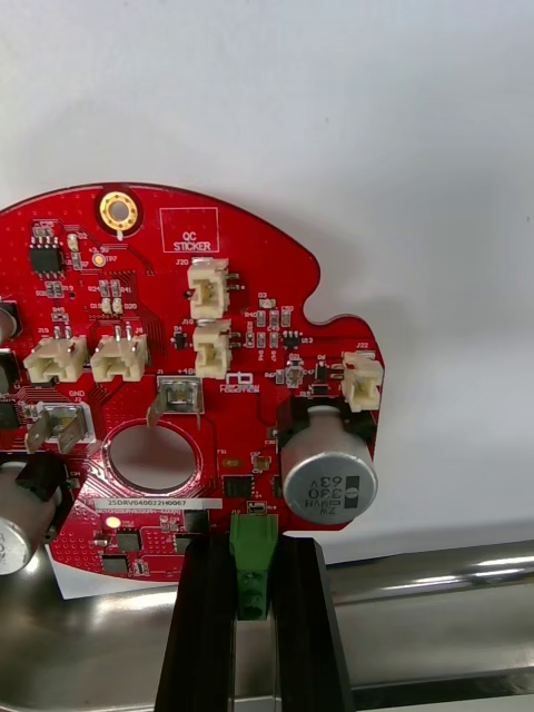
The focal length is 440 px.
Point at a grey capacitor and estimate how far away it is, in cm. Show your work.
Location: (310, 483)
Opposite edges: (323, 406), (332, 524)
Apparent span = sqrt((332 - 323)^2 + (524 - 406)^2) = 118 px
Physical span: about 2.3 cm
Depth = focal length * physical span / apparent span = 440 * 2.3 / 118 = 8.6 cm
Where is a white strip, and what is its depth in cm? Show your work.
Location: (144, 503)
Opposite edges: (94, 505), (221, 505)
Apparent span = 221 - 94 = 127 px
Physical span: about 3.0 cm
Depth = focal length * physical span / apparent span = 440 * 3.0 / 127 = 10.4 cm
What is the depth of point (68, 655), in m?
0.124
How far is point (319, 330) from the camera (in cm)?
8.7
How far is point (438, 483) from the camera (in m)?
0.122
